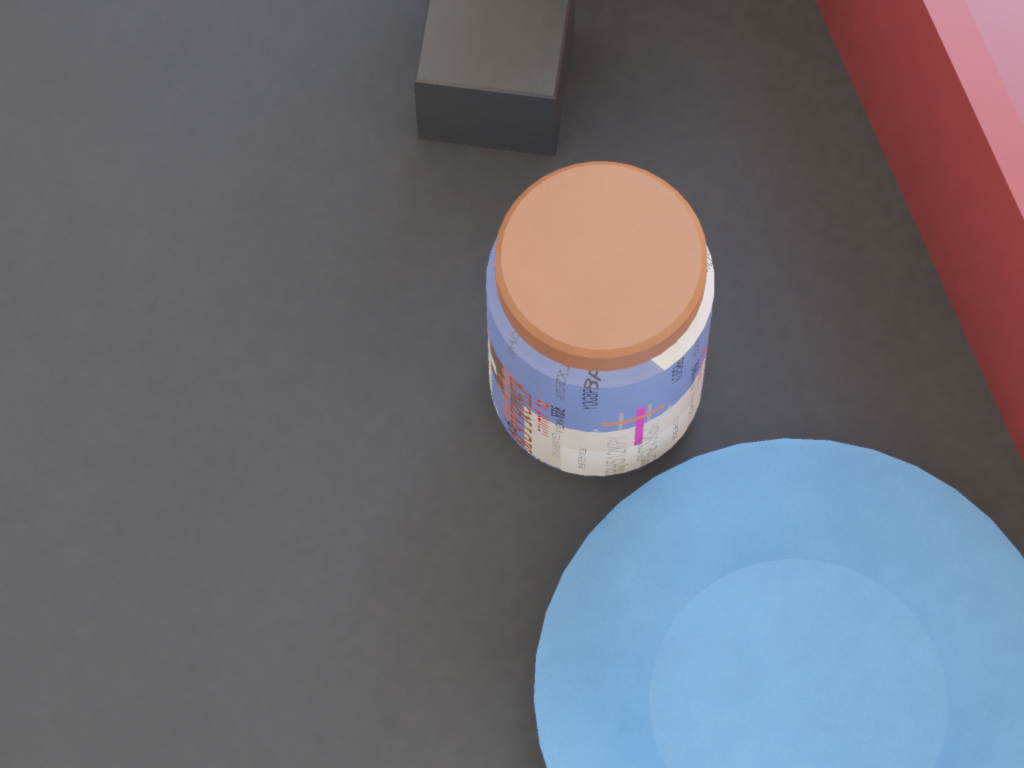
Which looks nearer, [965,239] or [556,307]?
[556,307]

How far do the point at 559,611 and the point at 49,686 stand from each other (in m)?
0.166

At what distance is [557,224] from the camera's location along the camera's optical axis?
1.084 metres

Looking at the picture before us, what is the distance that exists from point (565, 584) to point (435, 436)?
0.073m

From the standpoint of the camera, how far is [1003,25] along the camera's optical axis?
4.009ft

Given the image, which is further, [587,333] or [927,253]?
[927,253]

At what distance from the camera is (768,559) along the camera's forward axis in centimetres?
115.3

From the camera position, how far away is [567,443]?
113.7cm

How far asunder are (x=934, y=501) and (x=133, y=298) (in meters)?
0.275

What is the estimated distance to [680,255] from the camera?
42.51 inches

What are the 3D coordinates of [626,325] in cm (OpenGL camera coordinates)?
(3.4, 1.8, -107.2)

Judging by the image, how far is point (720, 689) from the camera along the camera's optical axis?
44.82 inches

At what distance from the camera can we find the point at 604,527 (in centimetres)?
114.4

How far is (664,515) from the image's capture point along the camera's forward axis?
3.768 ft

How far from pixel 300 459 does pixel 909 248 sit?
216 mm

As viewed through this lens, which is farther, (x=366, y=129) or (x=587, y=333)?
(x=366, y=129)

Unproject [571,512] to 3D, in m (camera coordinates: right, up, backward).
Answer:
(0.019, -0.042, -1.164)
